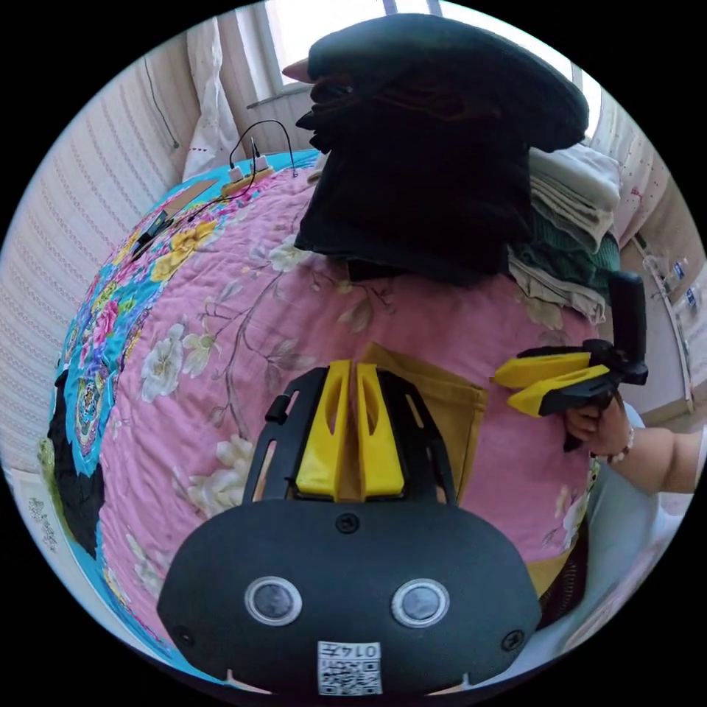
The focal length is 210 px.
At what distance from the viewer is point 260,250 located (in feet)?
1.129

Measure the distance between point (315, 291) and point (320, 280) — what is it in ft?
0.069

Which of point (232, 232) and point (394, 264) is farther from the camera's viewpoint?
point (232, 232)

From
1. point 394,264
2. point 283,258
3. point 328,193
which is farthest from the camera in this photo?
point 283,258

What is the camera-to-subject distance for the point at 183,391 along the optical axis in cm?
24.2

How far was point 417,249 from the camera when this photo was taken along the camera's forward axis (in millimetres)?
230

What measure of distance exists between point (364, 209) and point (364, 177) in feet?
0.129

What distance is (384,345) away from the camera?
253 millimetres

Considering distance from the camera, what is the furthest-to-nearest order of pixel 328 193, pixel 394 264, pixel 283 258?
pixel 283 258
pixel 394 264
pixel 328 193

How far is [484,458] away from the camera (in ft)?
0.631

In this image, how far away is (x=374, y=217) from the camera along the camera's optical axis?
0.691ft

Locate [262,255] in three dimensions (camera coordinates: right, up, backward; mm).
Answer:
(-179, 193, -336)

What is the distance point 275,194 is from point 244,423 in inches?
23.85

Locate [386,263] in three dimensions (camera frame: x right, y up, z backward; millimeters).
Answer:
(39, 130, -262)

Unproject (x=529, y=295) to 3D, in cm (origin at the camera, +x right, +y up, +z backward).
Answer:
(29.0, 10.7, -26.7)

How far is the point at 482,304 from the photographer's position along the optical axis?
26.5 centimetres

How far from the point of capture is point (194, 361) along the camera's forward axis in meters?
0.258

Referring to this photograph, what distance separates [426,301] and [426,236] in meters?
0.090

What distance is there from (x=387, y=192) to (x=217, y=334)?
30.1cm

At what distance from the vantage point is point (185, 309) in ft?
0.999

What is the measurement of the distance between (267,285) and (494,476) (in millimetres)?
411

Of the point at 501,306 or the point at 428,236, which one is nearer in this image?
the point at 428,236
